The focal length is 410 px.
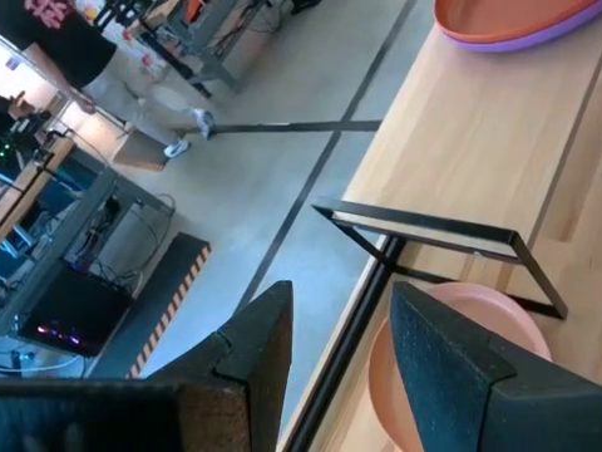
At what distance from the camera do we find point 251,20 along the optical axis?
3.801m

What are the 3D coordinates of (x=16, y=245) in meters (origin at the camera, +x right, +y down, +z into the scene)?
(-1.882, 0.129, 2.706)

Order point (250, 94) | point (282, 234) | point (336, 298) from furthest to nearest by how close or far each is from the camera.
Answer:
point (250, 94) > point (282, 234) > point (336, 298)

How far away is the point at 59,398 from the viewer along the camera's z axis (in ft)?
0.116

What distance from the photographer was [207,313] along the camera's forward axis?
220.2 centimetres

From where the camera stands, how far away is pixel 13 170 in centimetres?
289.5

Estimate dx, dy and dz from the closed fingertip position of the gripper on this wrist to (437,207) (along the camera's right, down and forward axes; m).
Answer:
(0.107, -0.036, 0.245)

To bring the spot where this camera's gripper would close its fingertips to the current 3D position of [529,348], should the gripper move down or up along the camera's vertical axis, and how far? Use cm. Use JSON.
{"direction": "down", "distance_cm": 9.7}

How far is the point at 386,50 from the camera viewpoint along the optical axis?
2459mm

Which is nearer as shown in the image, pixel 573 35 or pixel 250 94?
pixel 573 35

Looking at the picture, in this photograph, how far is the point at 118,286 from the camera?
9.335 feet

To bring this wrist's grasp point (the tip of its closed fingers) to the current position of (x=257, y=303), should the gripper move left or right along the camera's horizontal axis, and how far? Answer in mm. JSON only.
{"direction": "left", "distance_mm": 22}

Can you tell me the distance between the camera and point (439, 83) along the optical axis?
1.428ft

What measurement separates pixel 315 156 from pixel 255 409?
7.635ft

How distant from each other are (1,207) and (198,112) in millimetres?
1687

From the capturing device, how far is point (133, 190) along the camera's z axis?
3.111 m

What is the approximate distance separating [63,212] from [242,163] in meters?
1.342

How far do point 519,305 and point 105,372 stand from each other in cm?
269.9

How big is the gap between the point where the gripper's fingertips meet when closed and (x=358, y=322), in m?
0.412

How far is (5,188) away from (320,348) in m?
2.475

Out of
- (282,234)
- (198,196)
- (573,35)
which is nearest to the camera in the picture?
(573,35)

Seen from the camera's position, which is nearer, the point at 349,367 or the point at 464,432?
the point at 464,432

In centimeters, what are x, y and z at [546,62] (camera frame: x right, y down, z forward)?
(22.3, -14.9, 36.2)

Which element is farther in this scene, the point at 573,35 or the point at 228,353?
the point at 573,35

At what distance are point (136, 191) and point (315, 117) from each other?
1514 mm

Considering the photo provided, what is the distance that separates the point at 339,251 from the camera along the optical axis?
71.60 inches

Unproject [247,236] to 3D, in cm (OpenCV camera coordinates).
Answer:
(-30.5, 6.1, 234.0)
